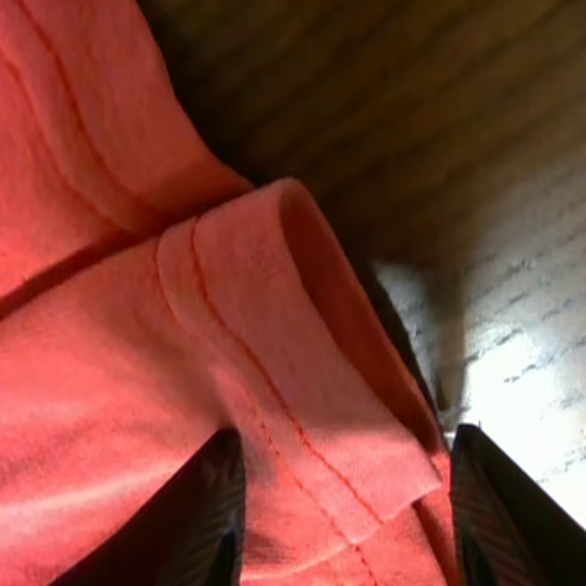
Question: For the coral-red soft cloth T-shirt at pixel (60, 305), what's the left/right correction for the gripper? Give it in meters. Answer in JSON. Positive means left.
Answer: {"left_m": 0.042}

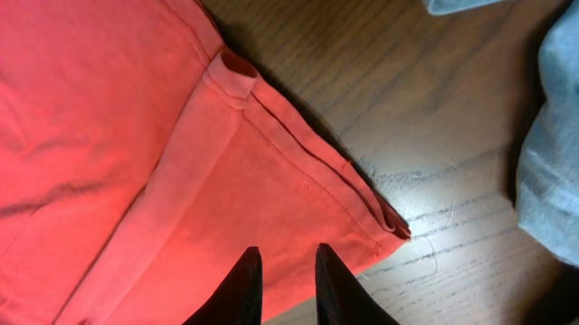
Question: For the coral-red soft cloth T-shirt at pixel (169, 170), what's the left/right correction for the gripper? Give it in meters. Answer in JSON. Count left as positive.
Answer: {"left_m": 0.081}

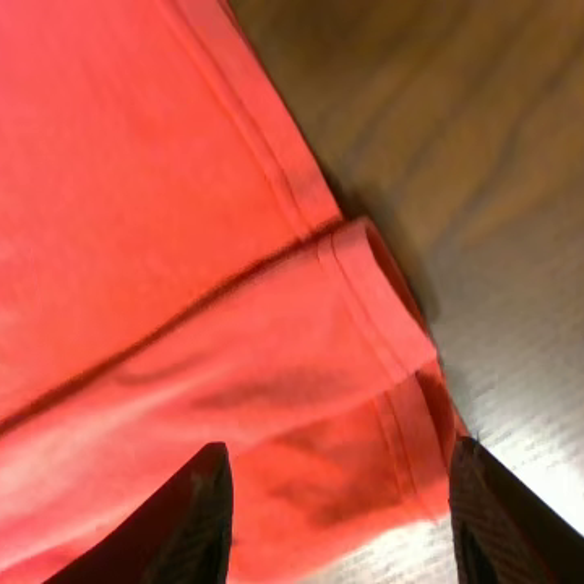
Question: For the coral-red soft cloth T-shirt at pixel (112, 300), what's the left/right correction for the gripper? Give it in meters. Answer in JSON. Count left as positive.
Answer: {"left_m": 0.088}

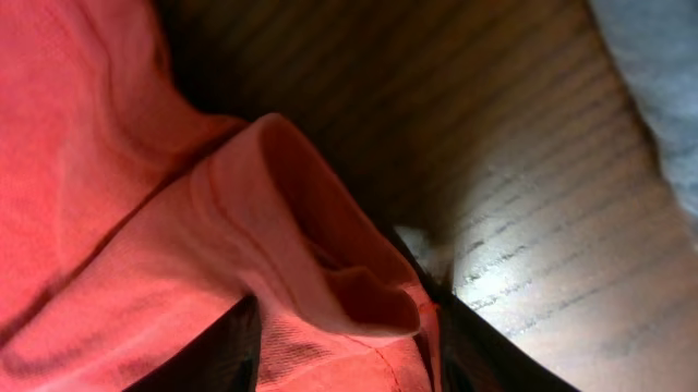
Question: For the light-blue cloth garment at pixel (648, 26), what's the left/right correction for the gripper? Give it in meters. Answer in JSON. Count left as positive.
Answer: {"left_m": -0.044}

